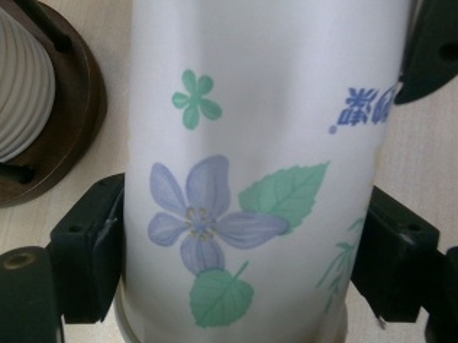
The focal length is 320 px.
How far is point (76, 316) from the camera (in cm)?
6.6
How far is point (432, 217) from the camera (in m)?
0.134
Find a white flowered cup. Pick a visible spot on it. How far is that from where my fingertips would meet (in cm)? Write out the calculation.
Where the fingertips would meet: pixel (225, 194), depth ≈ 11.4 cm
White flowered cup: pixel (250, 165), depth ≈ 4.7 cm
Ahead = object depth − fingertip depth = 4.7 − 11.4 = -6.7 cm
Right of the fingertips ≈ -0.2 cm
Down from the fingertips ≈ -0.9 cm
Distance = √(ahead² + right² + down²) = √((-6.7)² + (-0.2)² + (-0.9)²) = 6.8 cm
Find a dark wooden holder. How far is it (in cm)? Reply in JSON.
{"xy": [55, 138], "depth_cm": 14.4}
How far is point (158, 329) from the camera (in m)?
0.061
